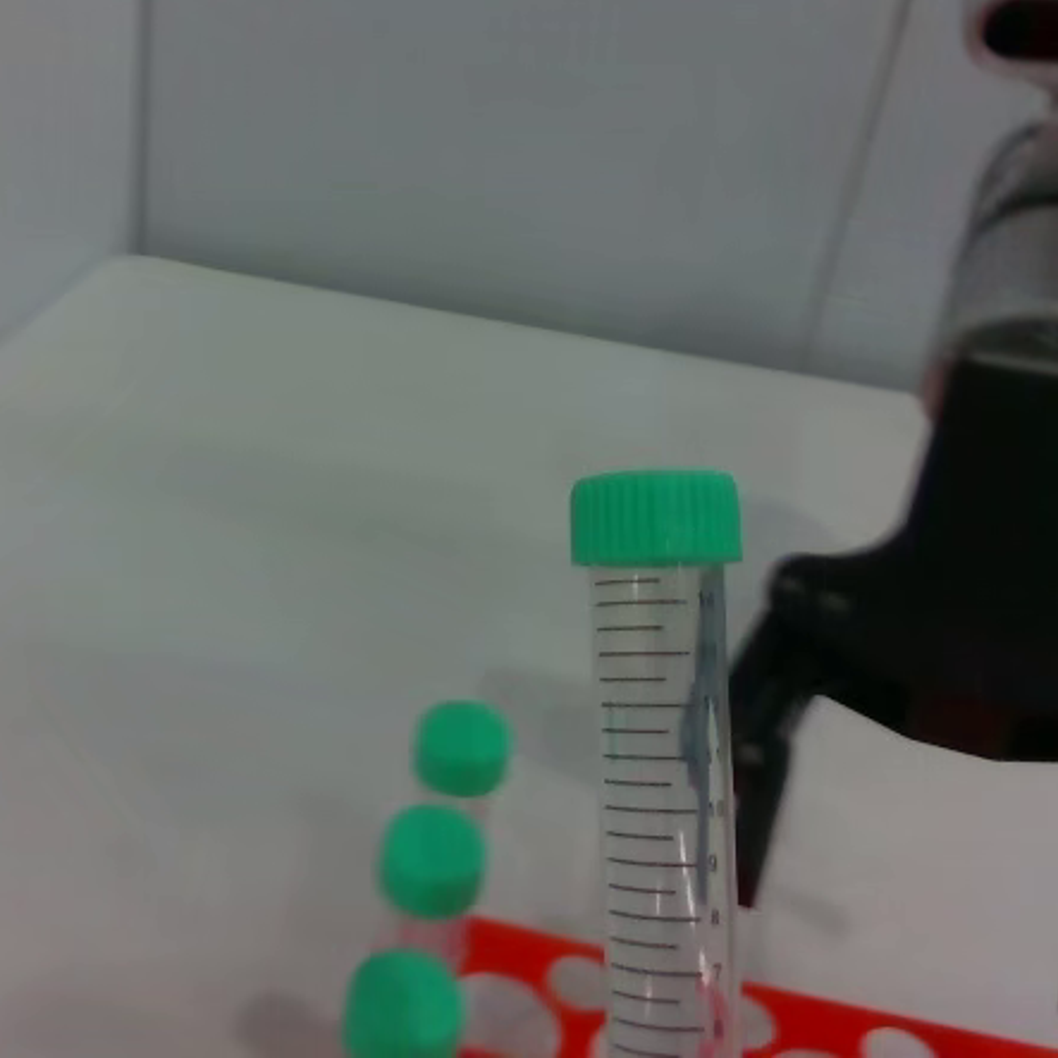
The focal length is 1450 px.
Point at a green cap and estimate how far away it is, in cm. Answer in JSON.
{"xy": [404, 1011], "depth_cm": 24.9}
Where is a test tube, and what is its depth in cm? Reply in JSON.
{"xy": [431, 872], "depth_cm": 27.8}
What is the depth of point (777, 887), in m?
0.451
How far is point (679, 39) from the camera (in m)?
0.732
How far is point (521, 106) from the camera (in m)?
0.766
